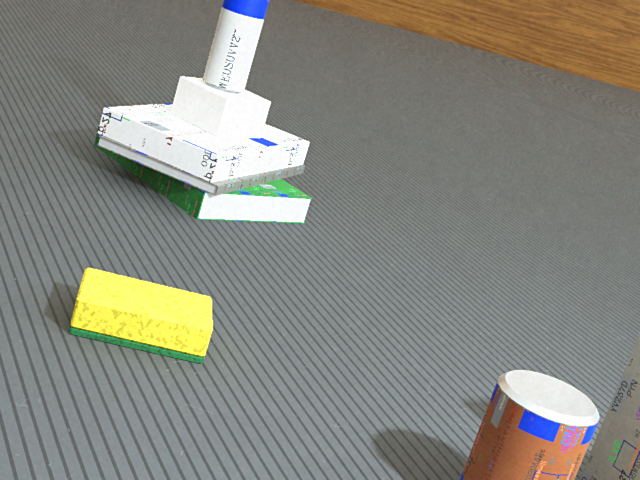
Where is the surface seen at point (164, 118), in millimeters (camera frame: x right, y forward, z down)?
(-190, 1341, -148)

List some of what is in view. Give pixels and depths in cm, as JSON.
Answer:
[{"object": "sponge", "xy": [142, 316], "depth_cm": 88.8}]

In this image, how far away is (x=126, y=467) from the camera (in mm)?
726

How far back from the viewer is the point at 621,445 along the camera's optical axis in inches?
32.64

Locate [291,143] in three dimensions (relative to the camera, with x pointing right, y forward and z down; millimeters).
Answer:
(-37, 1420, -125)

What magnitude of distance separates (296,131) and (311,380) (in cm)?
100.1

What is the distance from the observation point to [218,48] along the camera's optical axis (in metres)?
1.336

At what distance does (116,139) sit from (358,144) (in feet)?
2.352

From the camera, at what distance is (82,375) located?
82.8 cm

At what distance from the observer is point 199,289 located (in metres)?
1.065

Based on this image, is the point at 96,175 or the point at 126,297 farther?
the point at 96,175

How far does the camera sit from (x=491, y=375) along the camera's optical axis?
1.080m

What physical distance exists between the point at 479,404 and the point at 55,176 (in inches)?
22.26

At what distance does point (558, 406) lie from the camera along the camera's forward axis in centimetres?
75.0

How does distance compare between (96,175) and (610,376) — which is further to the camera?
(96,175)

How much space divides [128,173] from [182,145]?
0.416 feet

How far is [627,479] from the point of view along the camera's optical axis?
0.823 meters
